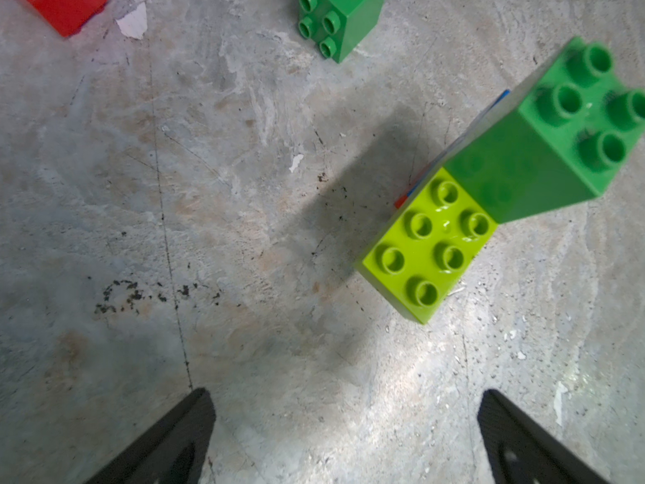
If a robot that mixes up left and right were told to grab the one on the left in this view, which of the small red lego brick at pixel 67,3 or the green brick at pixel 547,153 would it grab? the green brick
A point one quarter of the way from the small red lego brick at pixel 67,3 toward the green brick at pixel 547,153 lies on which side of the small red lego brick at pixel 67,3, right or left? right
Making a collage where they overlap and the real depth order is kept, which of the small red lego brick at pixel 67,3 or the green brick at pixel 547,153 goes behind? the small red lego brick
